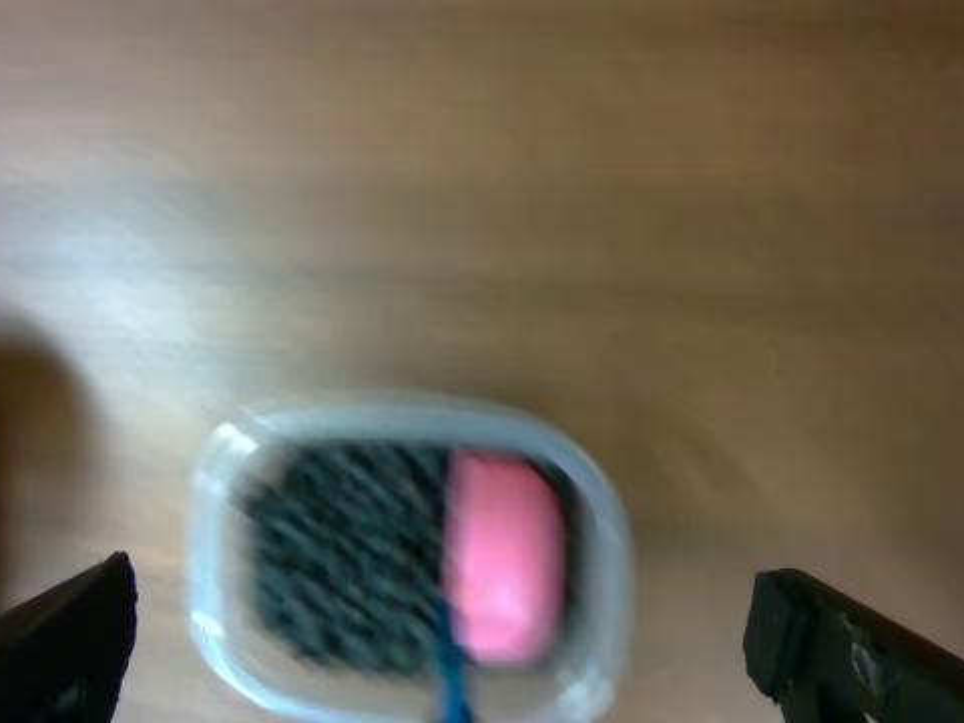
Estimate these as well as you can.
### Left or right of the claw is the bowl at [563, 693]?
Right

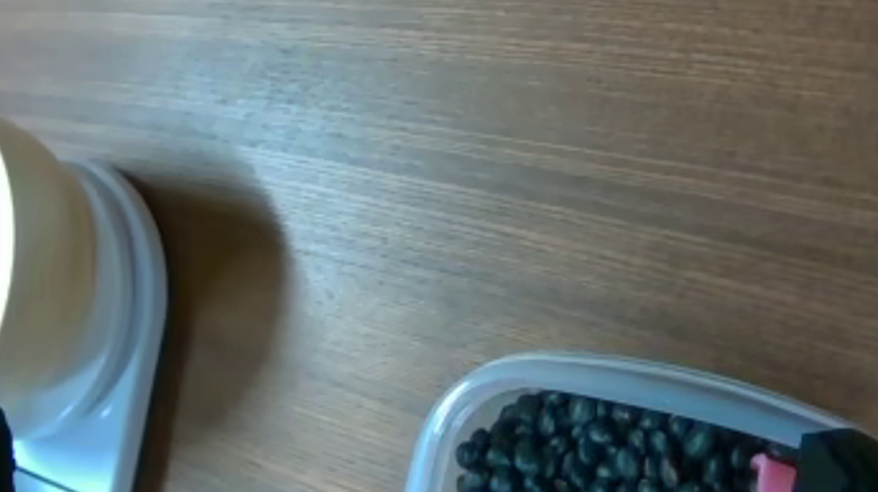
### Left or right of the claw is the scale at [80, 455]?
Left

